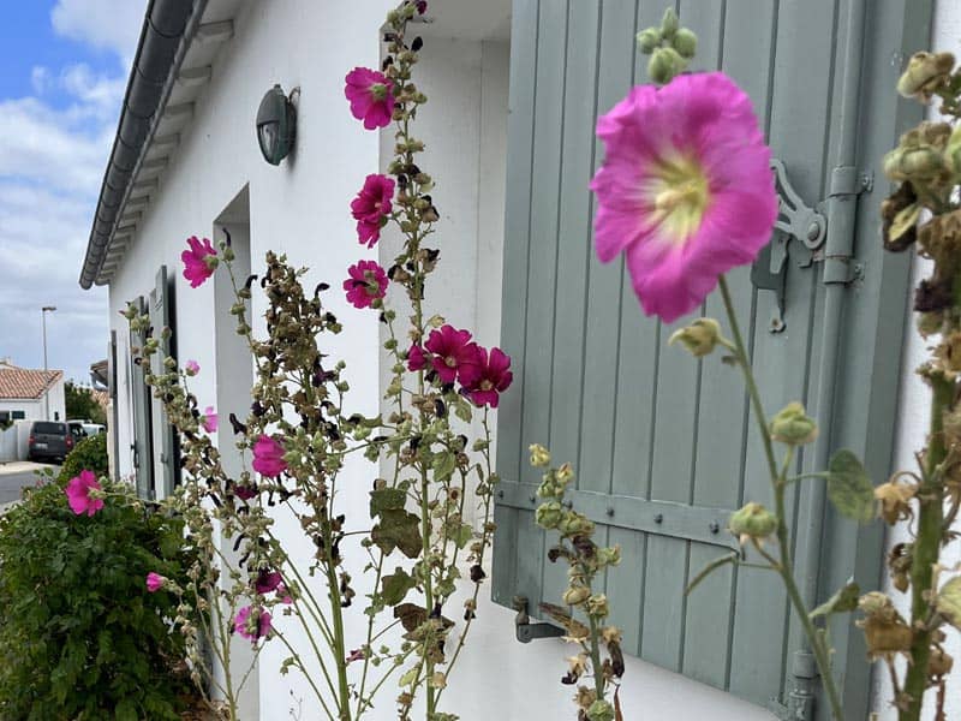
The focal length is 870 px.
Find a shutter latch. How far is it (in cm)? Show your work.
Location: (783, 233)
Endpoints: (771, 332), (783, 164)
Apparent span = sqrt((783 - 771)**2 + (332 - 164)**2) = 168 px
True span ~ 15.5 cm
Depth = focal length * true span / apparent span = 870 * 15.5 / 168 = 80.3 cm
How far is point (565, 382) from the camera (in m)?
1.067
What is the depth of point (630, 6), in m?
0.973
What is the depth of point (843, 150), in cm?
76.2
